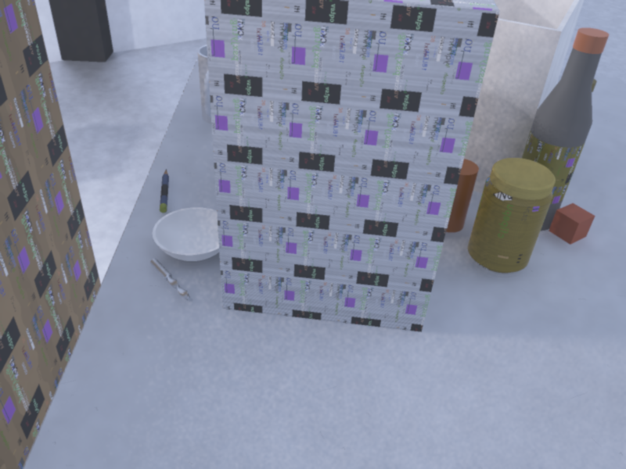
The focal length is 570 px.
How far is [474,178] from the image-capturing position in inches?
25.18

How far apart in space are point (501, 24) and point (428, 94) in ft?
0.975

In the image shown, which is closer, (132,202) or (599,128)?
(599,128)

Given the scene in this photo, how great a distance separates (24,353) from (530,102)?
954mm

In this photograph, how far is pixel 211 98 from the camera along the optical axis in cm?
42.3

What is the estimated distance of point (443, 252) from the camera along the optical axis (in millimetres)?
647

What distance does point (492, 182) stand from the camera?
1.903ft

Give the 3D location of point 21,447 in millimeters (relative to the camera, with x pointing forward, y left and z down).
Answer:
(1045, 539, 394)

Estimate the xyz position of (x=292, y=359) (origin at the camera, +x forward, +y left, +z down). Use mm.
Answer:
(510, 19, 113)

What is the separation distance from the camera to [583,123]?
23.95 inches

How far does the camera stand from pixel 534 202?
56.4cm

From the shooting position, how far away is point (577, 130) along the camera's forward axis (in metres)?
0.610

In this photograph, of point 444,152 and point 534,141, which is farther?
point 534,141

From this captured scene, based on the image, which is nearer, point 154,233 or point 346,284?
point 346,284

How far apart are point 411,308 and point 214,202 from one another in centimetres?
29.9

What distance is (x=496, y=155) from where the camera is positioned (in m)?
0.717

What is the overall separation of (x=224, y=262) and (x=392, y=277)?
15.4 cm

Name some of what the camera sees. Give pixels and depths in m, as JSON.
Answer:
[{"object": "bowl", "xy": [188, 234], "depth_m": 0.643}, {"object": "pencil", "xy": [164, 192], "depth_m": 0.700}, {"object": "bottle", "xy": [566, 116], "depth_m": 0.606}]
